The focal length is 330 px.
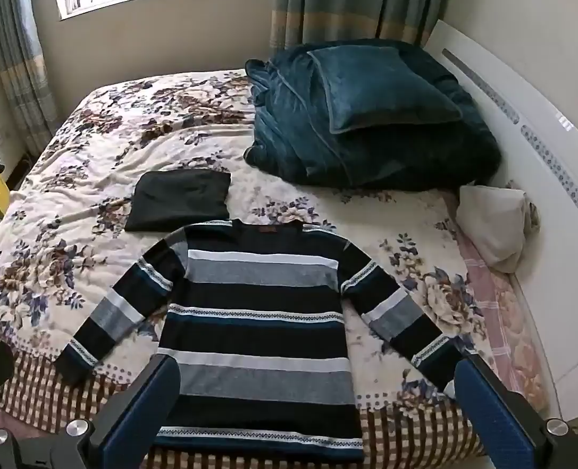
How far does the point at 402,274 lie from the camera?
823mm

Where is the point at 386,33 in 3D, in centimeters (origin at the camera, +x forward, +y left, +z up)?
(146.2, -49.4, 109.4)

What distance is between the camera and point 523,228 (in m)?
0.777

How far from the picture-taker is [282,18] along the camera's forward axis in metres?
1.436

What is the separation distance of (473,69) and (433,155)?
56.4 centimetres

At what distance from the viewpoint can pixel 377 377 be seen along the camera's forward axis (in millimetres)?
636

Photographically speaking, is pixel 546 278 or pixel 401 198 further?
pixel 401 198

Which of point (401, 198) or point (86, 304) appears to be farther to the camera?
point (401, 198)

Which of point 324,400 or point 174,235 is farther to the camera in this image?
point 174,235

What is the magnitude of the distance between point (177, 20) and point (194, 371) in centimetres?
177.3

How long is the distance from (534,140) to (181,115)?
4.280 ft

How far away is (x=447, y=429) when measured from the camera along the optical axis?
0.551 meters

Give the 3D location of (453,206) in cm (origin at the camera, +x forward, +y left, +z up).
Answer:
(101.1, -55.6, 10.5)

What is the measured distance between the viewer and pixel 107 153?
1.103m

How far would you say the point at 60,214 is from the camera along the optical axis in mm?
908

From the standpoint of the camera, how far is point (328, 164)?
913mm

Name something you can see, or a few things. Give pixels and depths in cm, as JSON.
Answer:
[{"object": "white cloth", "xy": [495, 220], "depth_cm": 82.8}, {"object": "flowered bed cover", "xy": [70, 220], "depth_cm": 89.4}, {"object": "striped long-sleeved sweater", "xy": [256, 326], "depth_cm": 69.8}, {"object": "folded black garment", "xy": [181, 207], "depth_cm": 90.2}, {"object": "pillow", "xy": [373, 113], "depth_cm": 86.0}]

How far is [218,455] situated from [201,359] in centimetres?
20.7
